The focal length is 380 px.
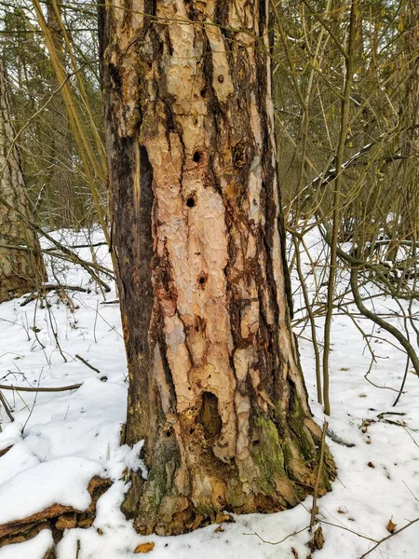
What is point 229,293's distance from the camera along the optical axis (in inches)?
46.9

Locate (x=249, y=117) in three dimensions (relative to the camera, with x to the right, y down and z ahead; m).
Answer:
(0.12, -0.49, 1.15)

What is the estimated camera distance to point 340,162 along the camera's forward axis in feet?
4.66

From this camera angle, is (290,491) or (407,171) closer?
(290,491)

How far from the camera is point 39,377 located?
7.53ft

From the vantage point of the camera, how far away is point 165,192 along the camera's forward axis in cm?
113

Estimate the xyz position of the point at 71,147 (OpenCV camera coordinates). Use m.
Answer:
(-2.41, -2.30, 6.63)

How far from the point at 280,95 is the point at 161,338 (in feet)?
8.08

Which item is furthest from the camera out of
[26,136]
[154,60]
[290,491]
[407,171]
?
[26,136]

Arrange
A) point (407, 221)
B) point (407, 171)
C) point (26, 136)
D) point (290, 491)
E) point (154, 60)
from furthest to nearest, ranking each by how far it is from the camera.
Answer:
1. point (26, 136)
2. point (407, 221)
3. point (407, 171)
4. point (290, 491)
5. point (154, 60)

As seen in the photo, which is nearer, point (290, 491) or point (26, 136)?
point (290, 491)

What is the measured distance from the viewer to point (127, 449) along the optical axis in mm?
1420

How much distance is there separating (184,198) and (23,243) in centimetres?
340

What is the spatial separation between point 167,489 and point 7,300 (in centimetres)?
356

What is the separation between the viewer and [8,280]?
13.5ft

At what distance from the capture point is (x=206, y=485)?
1251 millimetres

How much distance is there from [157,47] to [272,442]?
1282mm

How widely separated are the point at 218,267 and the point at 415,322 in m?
3.15

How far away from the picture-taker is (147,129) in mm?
1106

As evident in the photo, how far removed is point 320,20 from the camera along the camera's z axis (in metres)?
1.14

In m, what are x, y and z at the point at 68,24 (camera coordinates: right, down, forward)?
(-1.02, -1.85, 2.76)

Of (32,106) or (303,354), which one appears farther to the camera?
(32,106)

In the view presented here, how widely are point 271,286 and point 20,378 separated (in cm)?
183
